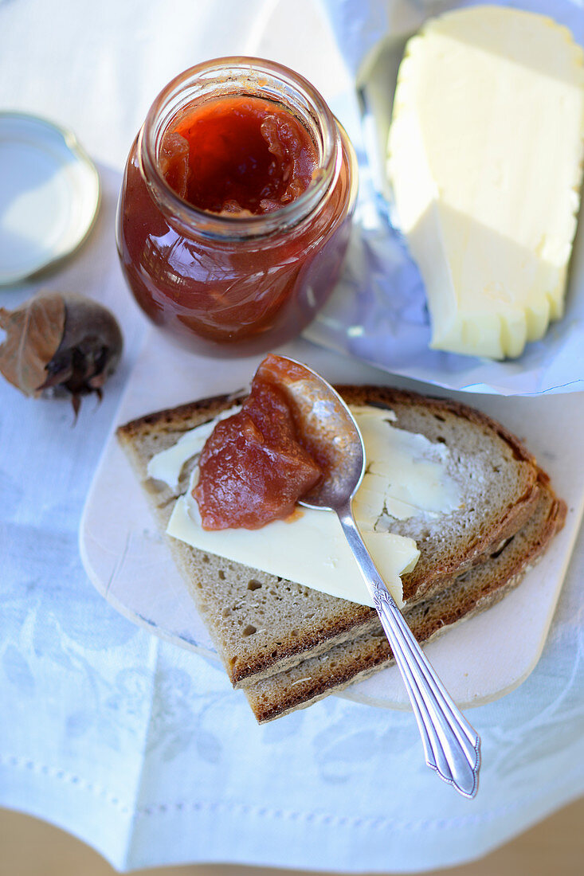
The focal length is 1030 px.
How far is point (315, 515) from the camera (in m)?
0.328
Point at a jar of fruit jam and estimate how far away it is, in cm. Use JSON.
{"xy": [235, 208], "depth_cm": 29.4}
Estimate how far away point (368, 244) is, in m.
0.374
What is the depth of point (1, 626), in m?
0.364
